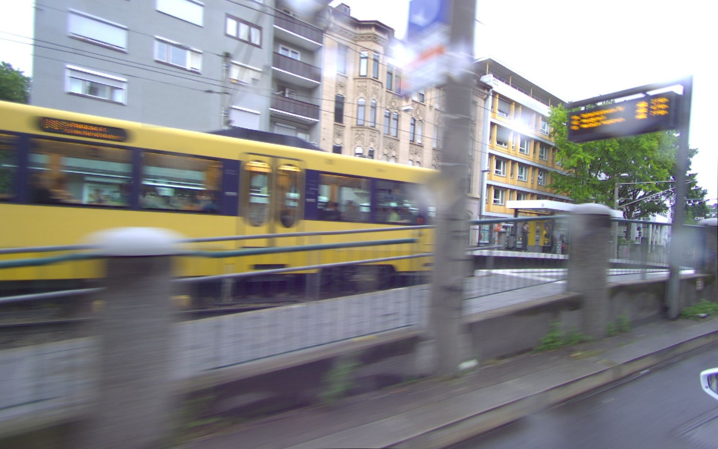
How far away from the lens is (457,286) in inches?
132

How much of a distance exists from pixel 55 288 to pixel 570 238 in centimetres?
868

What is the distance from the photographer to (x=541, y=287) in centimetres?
522

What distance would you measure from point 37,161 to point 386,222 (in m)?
7.55

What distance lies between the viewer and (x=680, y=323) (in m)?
5.55

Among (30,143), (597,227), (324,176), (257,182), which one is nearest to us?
(597,227)

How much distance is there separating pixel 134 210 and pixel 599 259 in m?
7.98

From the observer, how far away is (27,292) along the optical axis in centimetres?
672

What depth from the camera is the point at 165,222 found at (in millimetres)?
7553

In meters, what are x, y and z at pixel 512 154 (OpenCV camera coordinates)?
(18.26, -8.42, 44.45)

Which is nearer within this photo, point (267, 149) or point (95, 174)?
point (95, 174)

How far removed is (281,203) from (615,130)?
6854mm

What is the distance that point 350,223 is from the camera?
9731 mm

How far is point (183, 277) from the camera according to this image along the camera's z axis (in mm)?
2315

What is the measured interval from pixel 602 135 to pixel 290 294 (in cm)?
742

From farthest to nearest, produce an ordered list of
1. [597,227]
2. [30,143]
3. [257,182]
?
[257,182] → [30,143] → [597,227]

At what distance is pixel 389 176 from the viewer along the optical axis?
10391 millimetres

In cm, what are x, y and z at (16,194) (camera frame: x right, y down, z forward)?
(-605, -56, 645)

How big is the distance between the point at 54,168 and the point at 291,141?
5.49 meters

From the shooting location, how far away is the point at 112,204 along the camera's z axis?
281 inches

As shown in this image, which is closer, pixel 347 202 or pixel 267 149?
pixel 267 149

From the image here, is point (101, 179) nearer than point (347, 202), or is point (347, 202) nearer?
point (101, 179)

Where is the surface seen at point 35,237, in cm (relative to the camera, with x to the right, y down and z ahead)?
(-578, 18, 653)
